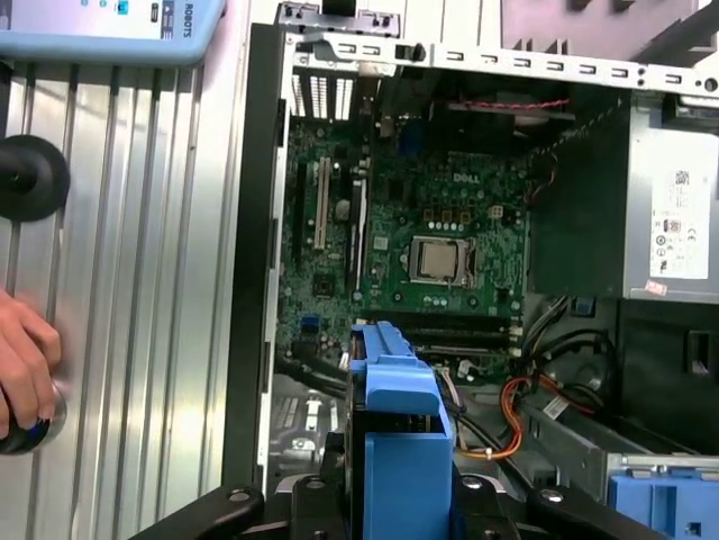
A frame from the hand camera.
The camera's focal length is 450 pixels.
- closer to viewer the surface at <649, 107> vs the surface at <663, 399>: the surface at <649, 107>
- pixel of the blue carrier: <399, 450>
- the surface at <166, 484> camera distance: 17 inches
